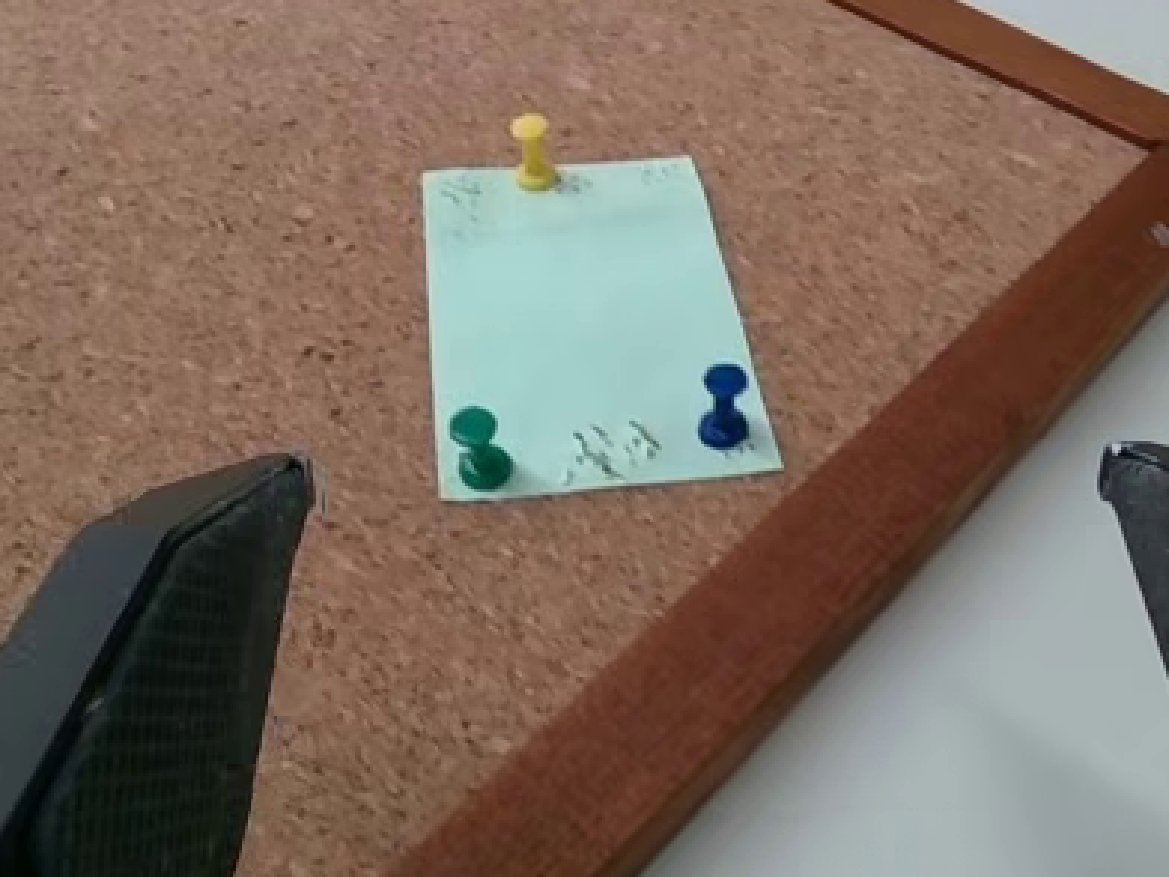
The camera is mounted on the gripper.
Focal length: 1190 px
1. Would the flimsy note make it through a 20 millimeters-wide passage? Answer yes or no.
no
